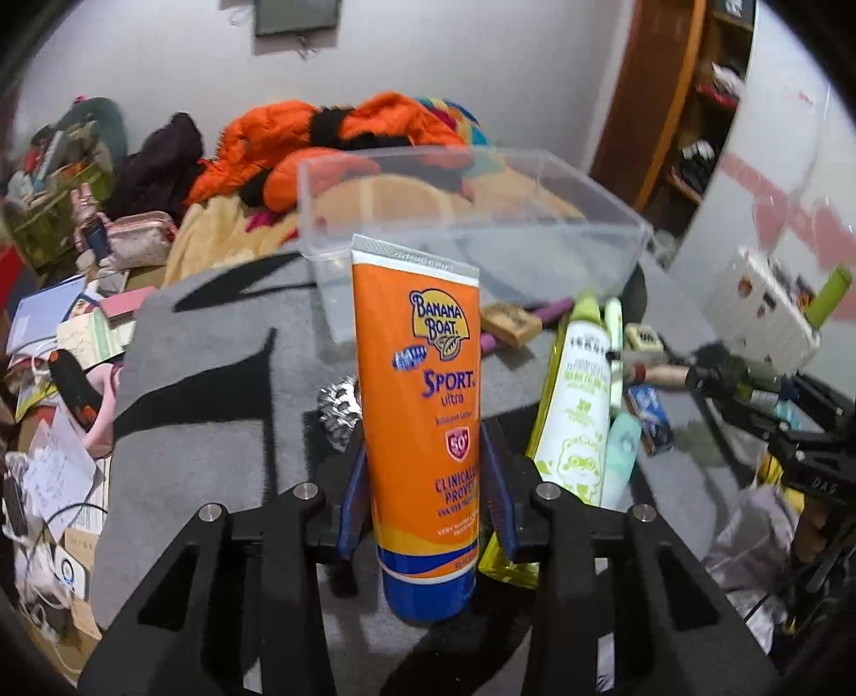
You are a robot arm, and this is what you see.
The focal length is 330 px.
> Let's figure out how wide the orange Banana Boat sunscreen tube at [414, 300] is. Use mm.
roughly 35 mm
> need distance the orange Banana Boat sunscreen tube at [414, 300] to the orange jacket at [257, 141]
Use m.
Best guess: 0.720 m.
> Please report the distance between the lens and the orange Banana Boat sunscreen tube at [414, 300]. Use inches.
Roughly 3.5 in from the viewpoint.
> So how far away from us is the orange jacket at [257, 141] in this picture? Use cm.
About 53.8 cm from the camera.
